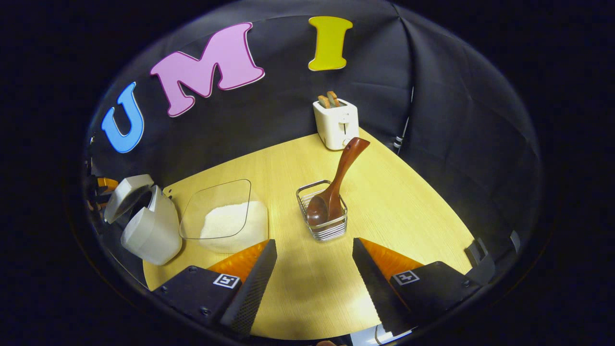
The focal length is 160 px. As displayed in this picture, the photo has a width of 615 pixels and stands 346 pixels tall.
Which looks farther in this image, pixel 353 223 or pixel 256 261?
pixel 353 223

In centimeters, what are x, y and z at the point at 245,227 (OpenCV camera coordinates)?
(-11.2, 10.3, 24.9)

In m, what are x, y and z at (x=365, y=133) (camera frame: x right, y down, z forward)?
(0.246, -0.211, 0.608)

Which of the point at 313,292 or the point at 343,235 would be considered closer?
the point at 313,292

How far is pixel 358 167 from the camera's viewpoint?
0.464 m

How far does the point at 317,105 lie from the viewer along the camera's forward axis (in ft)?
1.789

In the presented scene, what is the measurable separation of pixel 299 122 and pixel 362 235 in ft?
1.776

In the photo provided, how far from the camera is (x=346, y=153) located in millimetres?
228

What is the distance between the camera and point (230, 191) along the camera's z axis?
0.377m

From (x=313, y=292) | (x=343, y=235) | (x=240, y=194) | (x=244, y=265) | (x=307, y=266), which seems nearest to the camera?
(x=244, y=265)

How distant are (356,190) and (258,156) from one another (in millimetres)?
435

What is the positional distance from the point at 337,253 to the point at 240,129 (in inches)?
22.45

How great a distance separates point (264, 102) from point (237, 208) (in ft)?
1.372

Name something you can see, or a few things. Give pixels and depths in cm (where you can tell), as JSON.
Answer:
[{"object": "wooden spoon", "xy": [337, 180]}, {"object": "wooden table", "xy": [409, 202], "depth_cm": 32.3}, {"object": "chopstick holder", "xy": [331, 231], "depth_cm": 28.0}, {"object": "white toaster", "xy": [337, 122], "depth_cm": 46.6}, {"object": "rice cooker", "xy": [144, 220]}]

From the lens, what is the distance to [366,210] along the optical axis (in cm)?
34.1

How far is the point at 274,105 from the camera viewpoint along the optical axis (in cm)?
51.0

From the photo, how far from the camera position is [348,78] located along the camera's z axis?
0.496 meters

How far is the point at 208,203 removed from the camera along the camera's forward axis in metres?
0.379
